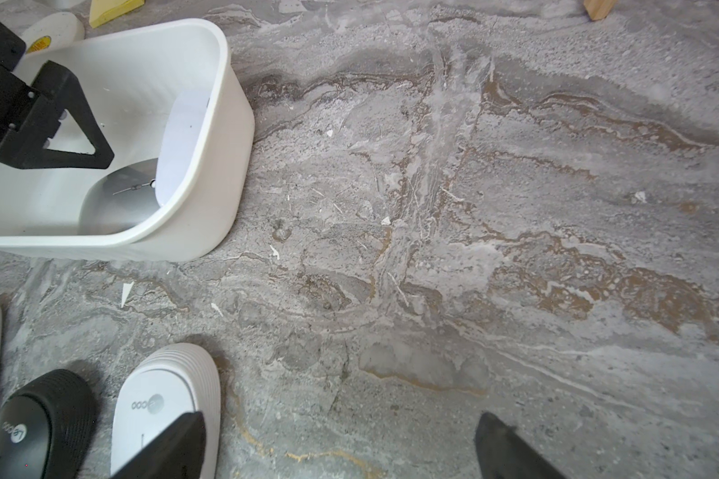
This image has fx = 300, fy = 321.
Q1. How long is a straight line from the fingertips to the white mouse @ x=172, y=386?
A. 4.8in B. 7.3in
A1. A

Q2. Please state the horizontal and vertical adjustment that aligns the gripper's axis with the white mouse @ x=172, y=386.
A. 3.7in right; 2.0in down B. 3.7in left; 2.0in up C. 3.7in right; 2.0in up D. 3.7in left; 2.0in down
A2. D

